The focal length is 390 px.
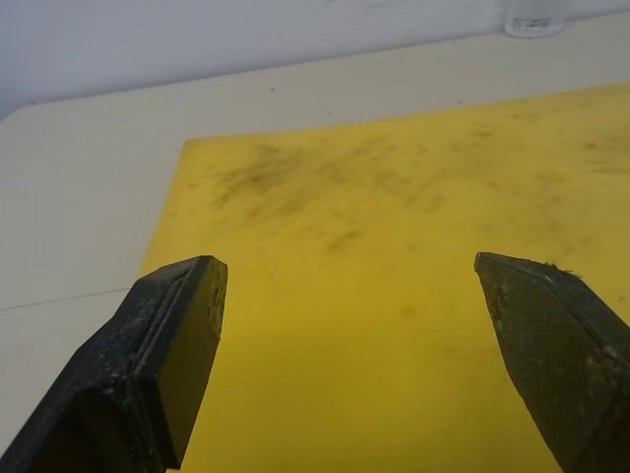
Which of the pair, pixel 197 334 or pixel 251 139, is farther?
pixel 251 139

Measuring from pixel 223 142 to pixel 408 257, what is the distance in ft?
0.598

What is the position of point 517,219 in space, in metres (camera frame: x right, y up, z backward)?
(0.093, 0.011, -0.181)

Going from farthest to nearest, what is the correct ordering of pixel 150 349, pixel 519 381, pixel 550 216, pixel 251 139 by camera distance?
pixel 251 139 → pixel 550 216 → pixel 519 381 → pixel 150 349

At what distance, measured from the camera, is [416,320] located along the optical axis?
136 millimetres

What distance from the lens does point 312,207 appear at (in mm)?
210

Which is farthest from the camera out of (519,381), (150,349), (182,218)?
(182,218)

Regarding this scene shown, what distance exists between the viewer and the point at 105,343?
2.46 inches

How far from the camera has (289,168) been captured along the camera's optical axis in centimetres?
24.6

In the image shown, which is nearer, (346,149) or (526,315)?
(526,315)

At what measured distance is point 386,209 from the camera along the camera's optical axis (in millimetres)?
200

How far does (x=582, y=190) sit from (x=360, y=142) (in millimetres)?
130

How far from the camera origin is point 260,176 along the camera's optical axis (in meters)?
0.243

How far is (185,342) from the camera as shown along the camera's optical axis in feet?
0.225

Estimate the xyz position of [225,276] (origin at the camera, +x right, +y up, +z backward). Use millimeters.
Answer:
(-24, -9, -103)

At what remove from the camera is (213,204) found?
22.5 cm

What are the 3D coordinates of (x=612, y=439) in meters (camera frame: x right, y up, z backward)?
(0.045, -0.029, -0.059)

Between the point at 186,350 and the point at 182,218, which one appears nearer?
the point at 186,350

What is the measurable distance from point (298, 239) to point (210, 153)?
0.128 meters

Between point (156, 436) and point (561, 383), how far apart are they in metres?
0.070

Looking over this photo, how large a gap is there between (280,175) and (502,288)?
0.567ft

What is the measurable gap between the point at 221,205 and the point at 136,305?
0.160 metres

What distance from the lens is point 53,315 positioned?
0.186m
